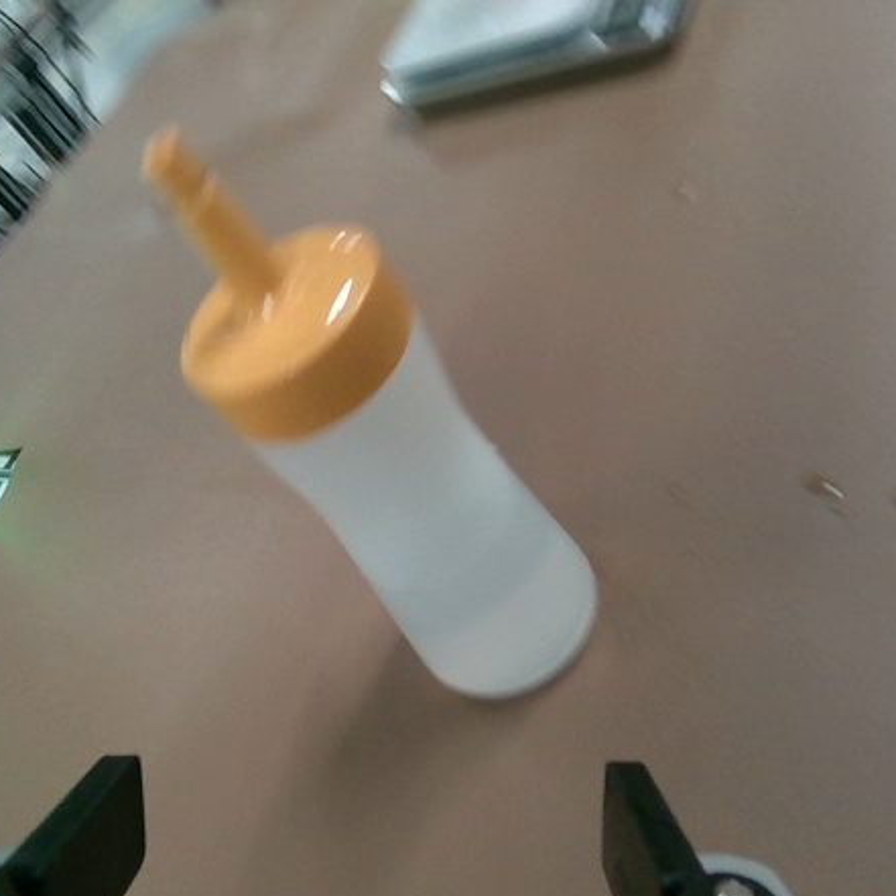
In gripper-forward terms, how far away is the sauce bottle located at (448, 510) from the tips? 1.1 in
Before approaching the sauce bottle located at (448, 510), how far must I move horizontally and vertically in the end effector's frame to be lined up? 0.6 in right, 2.1 in up
